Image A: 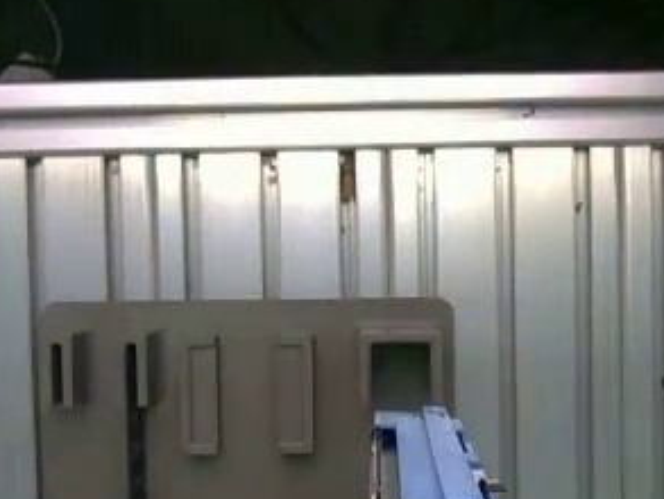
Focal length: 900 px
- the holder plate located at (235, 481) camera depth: 45.2 centimeters
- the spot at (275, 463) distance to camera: 45.1 centimeters
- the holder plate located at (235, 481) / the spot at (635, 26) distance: 104.3 centimeters
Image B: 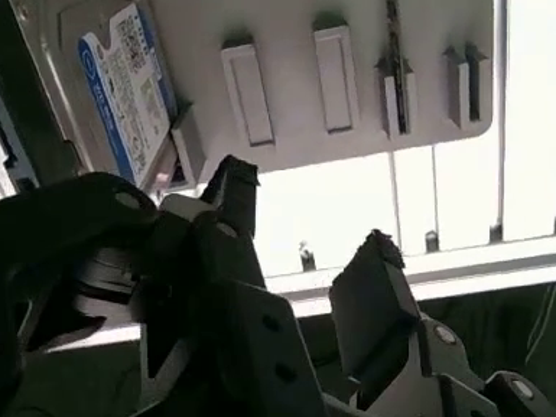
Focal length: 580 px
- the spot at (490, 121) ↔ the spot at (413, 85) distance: 4.5 centimeters
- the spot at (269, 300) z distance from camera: 9.1 centimeters
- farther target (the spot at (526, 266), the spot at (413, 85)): the spot at (526, 266)
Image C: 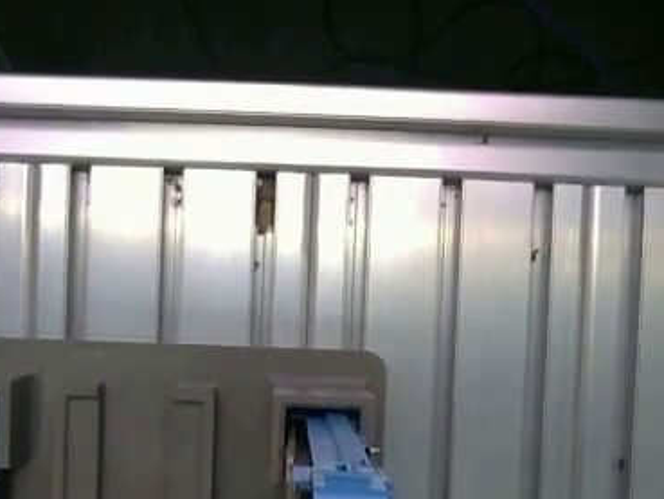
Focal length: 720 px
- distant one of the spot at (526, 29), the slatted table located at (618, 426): the spot at (526, 29)
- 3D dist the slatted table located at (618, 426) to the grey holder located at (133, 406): 21.0 centimeters
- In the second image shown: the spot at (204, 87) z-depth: 31.2 centimeters
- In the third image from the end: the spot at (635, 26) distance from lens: 126.9 centimeters
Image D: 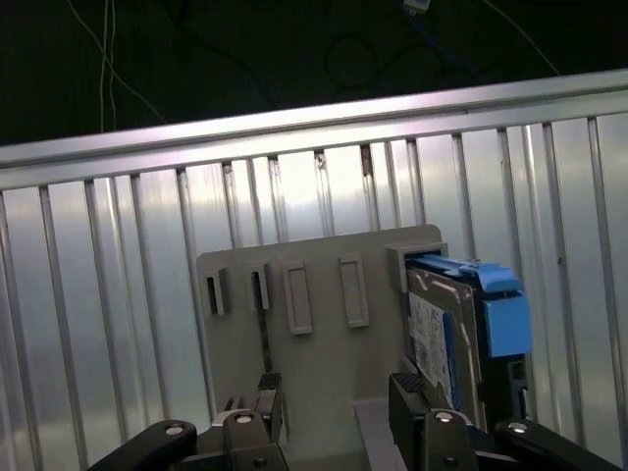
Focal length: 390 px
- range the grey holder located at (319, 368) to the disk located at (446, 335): 14.1 centimeters
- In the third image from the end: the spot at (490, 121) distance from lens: 29.9 centimeters
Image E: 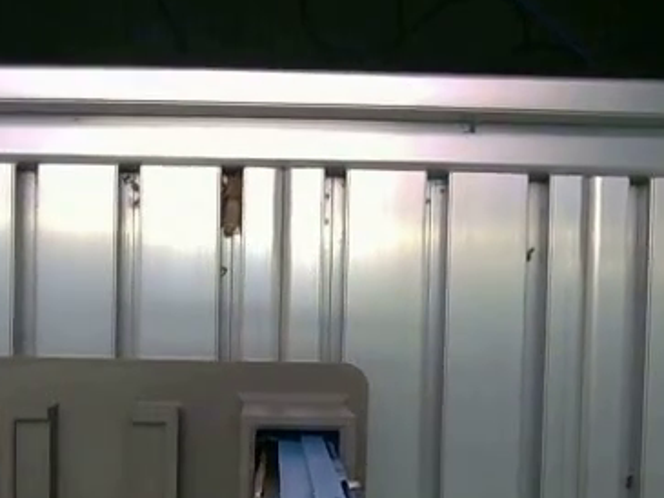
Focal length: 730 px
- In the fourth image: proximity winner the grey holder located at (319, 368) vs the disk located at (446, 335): the disk
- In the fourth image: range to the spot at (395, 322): 32.7 centimeters
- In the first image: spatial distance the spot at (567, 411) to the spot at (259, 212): 18.8 centimeters
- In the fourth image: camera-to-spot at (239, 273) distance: 32.7 centimeters
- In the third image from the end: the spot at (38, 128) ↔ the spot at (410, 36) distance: 93.8 centimeters
